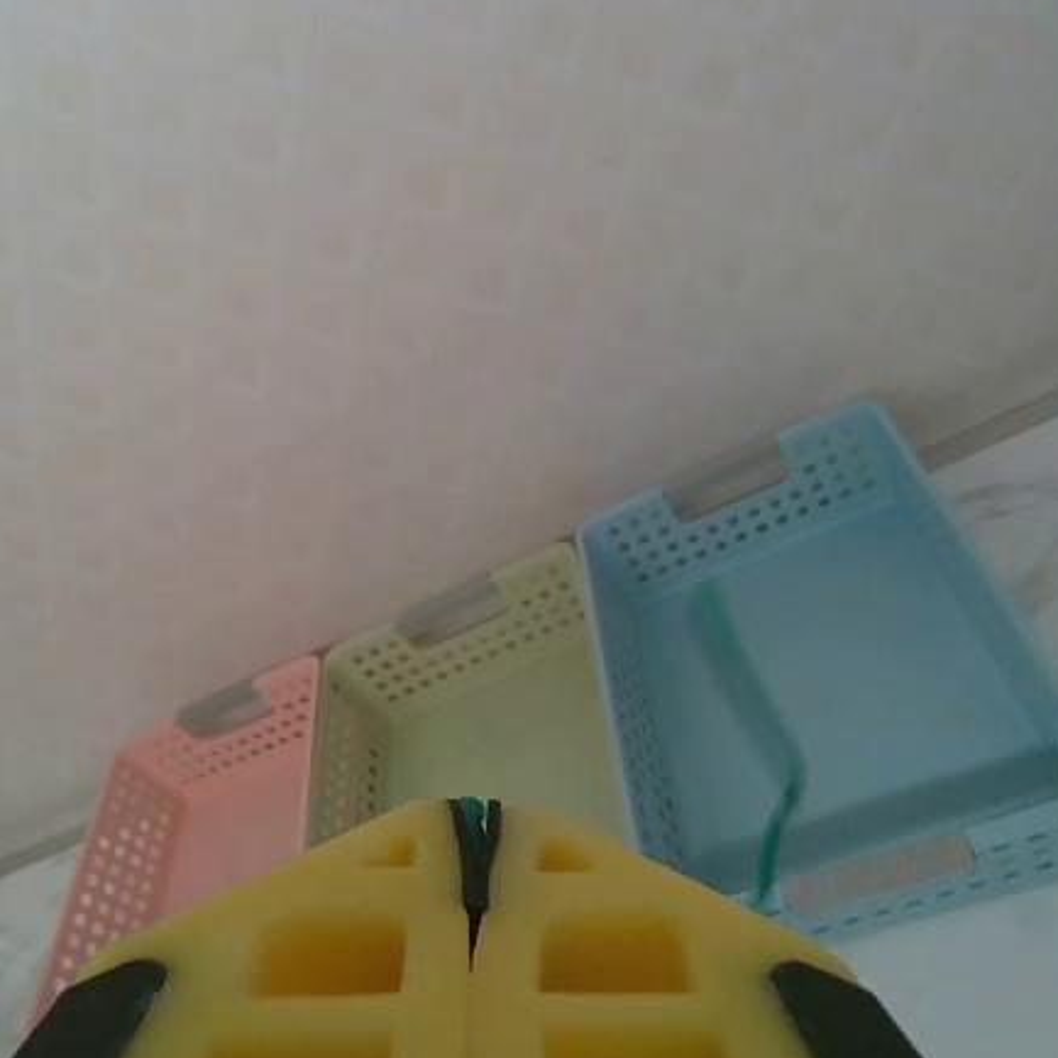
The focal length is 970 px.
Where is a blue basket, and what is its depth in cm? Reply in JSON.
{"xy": [963, 778], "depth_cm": 49.3}
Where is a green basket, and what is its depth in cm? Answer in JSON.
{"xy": [470, 697], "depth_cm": 71.6}
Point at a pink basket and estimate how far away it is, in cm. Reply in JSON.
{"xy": [204, 807], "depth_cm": 78.8}
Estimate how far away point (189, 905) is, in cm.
72.1
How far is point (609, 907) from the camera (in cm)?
7.1
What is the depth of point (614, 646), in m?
0.60
